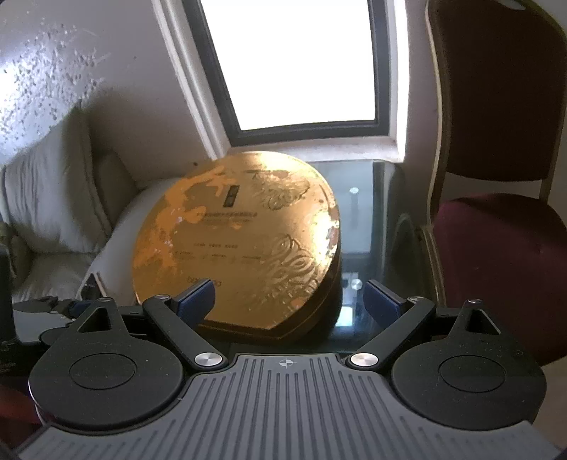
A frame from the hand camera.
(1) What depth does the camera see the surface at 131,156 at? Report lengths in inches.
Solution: 29.6 in
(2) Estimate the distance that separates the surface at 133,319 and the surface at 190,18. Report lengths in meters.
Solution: 0.746 m
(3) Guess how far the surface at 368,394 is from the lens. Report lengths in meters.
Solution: 0.047 m
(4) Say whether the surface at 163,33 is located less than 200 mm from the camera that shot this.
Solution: No
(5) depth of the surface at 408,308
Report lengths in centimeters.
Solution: 9.4 cm
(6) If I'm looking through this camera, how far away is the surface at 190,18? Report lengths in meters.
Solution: 0.489 m
